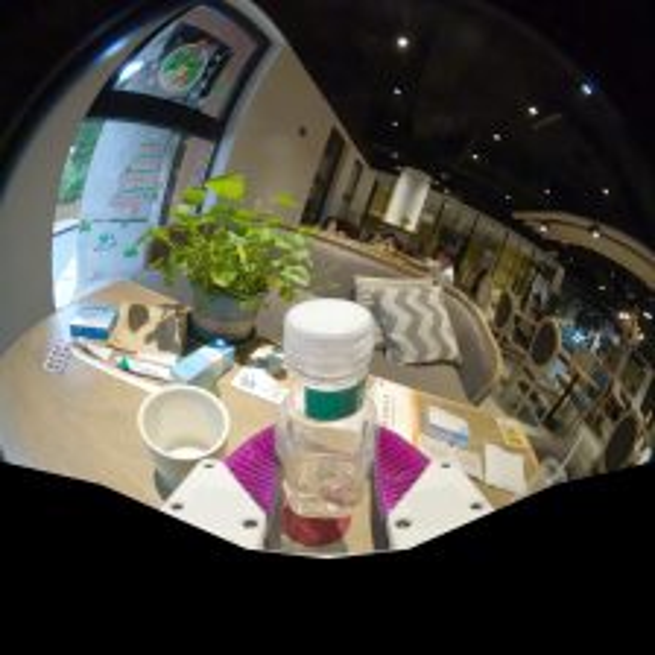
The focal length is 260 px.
Distance from camera to point column 261, row 124: does it exceed 0.8m?
A: Yes
B: No

A

Report the depth value at point column 495, row 273.
A: 10.60m
B: 5.24m

B

Give me the range from the camera to point column 308, row 159.
A: 2.58m
B: 1.26m

A

Is point column 334, row 273 more in the foreground than point column 162, row 372?
A: Yes
B: No

B

What distance separates point column 501, row 209 from the camera?
A: 4.46m
B: 7.23m
C: 2.75m

A

how far is it point column 501, row 209 to point column 162, row 372
A: 4.43m
B: 6.62m

B

Please report the distance between the lens and point column 250, row 326.
A: 0.45m
B: 0.79m
C: 0.26m

A

